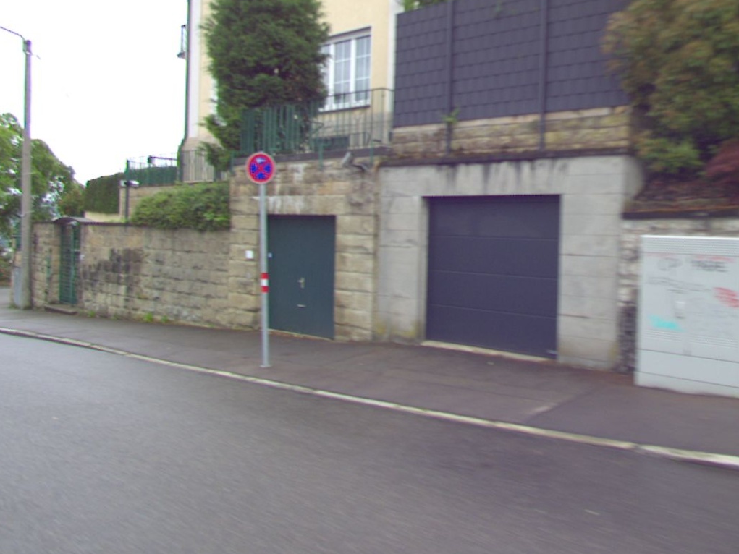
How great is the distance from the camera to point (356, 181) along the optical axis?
12.0m

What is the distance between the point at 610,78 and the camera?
884cm

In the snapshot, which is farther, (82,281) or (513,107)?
(82,281)

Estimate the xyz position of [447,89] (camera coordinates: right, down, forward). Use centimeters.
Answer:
(120, -280, 1089)

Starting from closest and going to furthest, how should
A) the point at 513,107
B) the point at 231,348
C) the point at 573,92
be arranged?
the point at 573,92 → the point at 513,107 → the point at 231,348

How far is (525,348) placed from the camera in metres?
9.92

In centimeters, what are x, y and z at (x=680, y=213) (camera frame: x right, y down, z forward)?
(361, -70, 796)

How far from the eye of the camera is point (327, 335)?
13.1 meters

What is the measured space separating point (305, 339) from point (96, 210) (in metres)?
28.1

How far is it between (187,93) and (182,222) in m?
11.5

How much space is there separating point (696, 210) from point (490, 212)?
323 cm

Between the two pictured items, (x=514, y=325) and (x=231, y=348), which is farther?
(x=231, y=348)

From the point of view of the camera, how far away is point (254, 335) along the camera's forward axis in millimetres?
13731

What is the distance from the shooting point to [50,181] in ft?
204

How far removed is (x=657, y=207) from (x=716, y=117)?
1.25m

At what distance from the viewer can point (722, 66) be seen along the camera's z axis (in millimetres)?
7344

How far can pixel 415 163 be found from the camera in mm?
11103

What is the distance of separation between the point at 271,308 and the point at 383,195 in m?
3.90

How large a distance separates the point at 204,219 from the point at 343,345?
506 centimetres

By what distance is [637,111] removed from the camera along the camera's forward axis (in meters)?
8.76

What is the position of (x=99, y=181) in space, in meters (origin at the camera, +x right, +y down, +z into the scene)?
(-12.69, -4.51, 36.91)

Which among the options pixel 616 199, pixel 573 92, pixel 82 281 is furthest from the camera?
pixel 82 281
